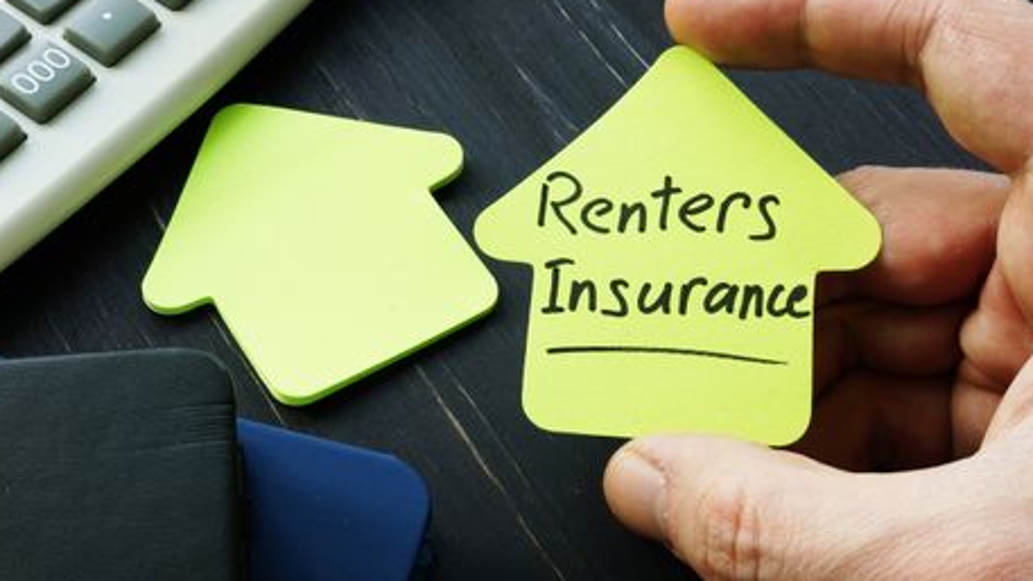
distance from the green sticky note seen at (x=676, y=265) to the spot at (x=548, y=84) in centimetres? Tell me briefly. 7.3cm
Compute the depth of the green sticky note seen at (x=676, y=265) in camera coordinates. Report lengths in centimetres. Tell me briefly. Around 36.9cm.
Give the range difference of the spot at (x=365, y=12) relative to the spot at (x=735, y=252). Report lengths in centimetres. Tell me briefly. Around 6.9cm deeper.
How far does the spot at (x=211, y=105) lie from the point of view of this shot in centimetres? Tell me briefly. I'd estimate 42.4cm.
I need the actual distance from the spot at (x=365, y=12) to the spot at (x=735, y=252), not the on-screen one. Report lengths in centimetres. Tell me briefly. Close to 10.8cm.
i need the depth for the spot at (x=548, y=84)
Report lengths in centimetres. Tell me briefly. It's 42.9cm away.
